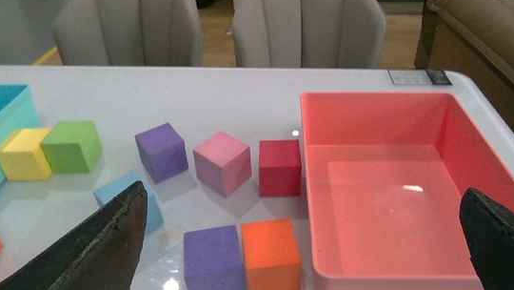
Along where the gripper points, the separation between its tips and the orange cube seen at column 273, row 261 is 7.6 inches.
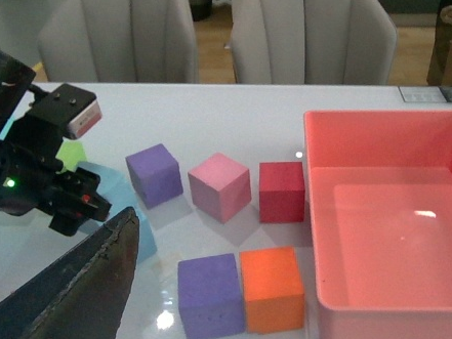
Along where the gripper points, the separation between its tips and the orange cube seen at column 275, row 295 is 7.5 inches.
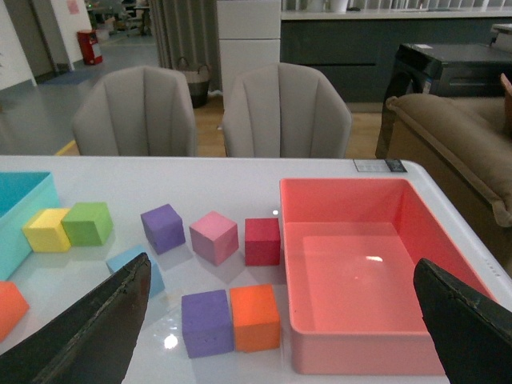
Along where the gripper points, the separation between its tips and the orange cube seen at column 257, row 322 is 7.5 inches.
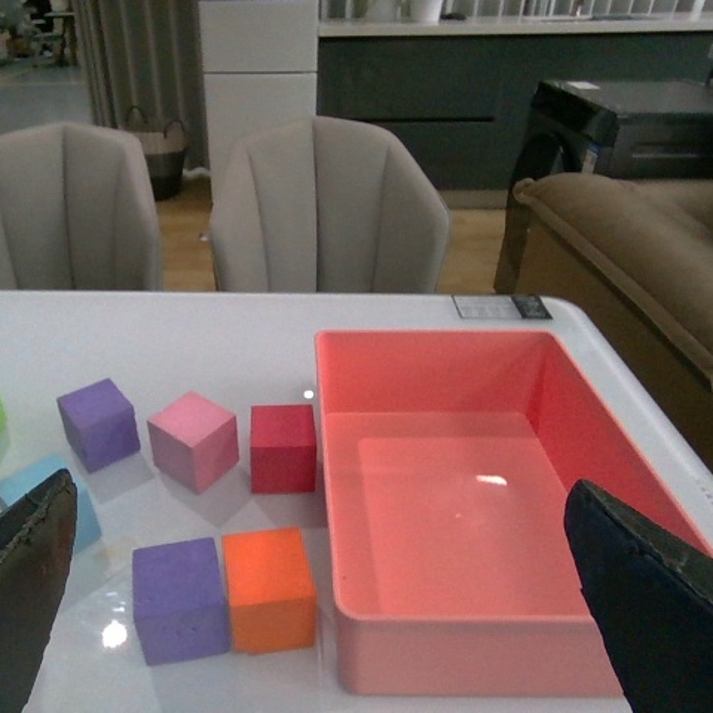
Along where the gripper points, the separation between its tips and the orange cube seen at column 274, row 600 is 7.5 inches.
